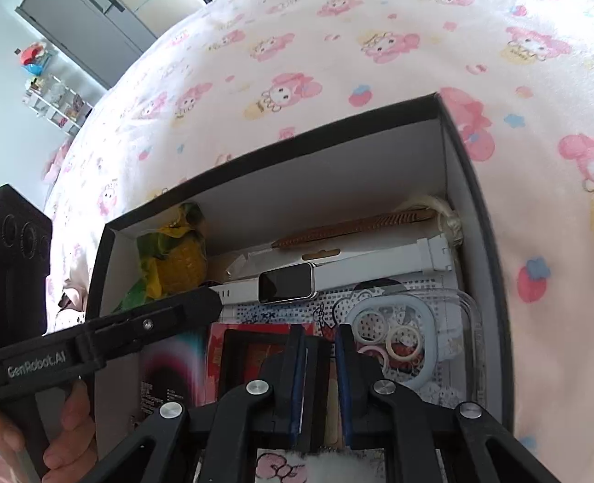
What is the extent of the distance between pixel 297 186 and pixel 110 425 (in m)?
0.272

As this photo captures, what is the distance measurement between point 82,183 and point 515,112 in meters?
0.851

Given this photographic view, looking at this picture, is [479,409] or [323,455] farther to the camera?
[323,455]

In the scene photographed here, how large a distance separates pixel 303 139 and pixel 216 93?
0.335 metres

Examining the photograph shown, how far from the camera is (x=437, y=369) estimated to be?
11.6cm

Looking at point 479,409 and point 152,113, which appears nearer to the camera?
point 479,409

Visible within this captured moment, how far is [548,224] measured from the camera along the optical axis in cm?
13.9

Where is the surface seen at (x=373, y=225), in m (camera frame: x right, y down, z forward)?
(0.053, -0.011, 0.190)

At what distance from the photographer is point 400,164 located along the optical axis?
15.6 centimetres

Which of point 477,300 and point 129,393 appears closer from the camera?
point 477,300

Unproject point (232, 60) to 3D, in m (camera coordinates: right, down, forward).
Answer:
(-0.121, -0.325, 0.427)

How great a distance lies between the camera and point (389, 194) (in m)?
0.182

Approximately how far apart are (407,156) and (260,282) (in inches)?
4.96

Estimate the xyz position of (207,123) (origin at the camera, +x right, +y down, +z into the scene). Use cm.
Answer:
(-13.0, -16.9, 36.9)

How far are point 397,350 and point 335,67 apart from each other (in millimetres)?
330

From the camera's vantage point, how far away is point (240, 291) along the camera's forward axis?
0.203 metres

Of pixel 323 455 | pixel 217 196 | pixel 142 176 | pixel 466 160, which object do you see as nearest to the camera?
pixel 466 160

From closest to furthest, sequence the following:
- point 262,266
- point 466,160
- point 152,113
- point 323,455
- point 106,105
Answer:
1. point 466,160
2. point 323,455
3. point 262,266
4. point 152,113
5. point 106,105

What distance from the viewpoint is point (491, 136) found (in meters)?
0.181

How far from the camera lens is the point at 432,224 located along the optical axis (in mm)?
168

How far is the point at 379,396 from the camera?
0.069m

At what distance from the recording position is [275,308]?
0.187 meters

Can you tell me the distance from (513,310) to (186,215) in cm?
23.5
